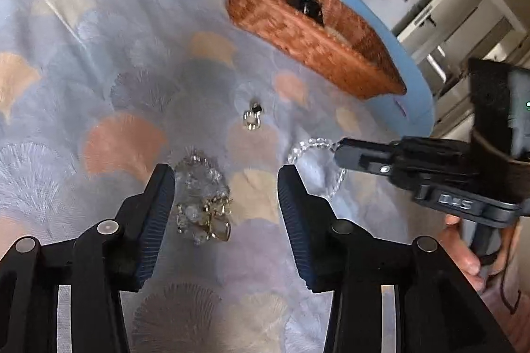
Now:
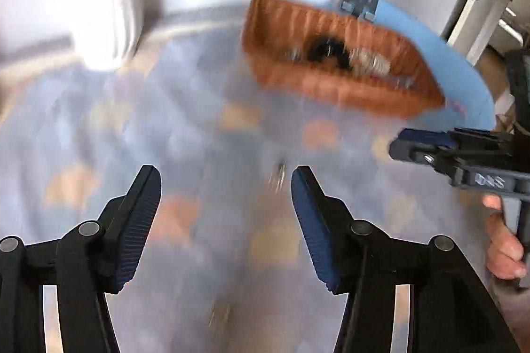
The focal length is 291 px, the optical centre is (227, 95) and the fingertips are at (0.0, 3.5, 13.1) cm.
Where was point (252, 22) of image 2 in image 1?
out of view
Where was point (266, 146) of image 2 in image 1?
[239, 84]
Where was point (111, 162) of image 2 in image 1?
[54, 59]
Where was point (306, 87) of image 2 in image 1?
[281, 37]
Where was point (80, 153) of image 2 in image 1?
[16, 40]
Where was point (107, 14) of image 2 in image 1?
out of view
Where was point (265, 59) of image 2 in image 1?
out of view
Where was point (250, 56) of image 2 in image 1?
out of view
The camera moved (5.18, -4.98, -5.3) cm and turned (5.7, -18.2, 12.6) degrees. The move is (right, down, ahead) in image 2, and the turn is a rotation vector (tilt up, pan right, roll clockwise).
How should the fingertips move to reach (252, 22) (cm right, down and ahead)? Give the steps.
Same point in image 1: out of view, so can't triangulate
Depth ≈ 36.5 cm
Right of the camera ≈ 3.2 cm
Down from the camera ≈ -9.4 cm
From the fingertips = (right, down, depth) - fingertips = (3.2, -9.4, 36.5) - (0.0, 3.5, 13.1) = (3.2, -12.9, 23.4) cm
Between the fingers? no
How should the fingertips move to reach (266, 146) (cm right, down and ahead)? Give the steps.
Same point in image 1: (239, 84)
Lens distortion: small
Corrected for the turn = (239, 84) rotated by (-5.7, 18.2, -12.6) degrees = (336, 100)
Shift in x = 336 - 266 = 70 px
Pixels from centre = 336 - 227 = 109 px
Depth = (focal length · move right - pixels from centre · move ahead) / shift = (291 · 5.18 - 109 · (-5.3)) / 70 = (1507.38 - (-577.7)) / 70 = 2085.08 / 70 = 29.8 cm
Right of the camera ≈ 4.1 cm
Down from the camera ≈ 5.4 cm
From the fingertips = (right, down, depth) - fingertips = (4.1, 5.4, 29.8) - (0.0, 3.5, 13.1) = (4.1, 1.9, 16.7) cm
Between the fingers? no
